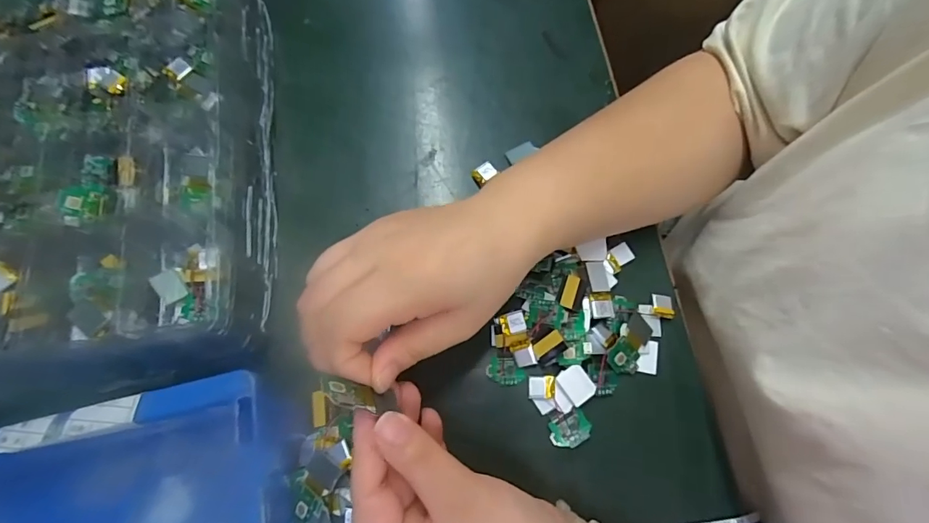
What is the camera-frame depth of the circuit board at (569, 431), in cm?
28.8
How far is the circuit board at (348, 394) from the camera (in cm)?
21.2
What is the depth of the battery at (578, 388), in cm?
29.2
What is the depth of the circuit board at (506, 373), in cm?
30.1
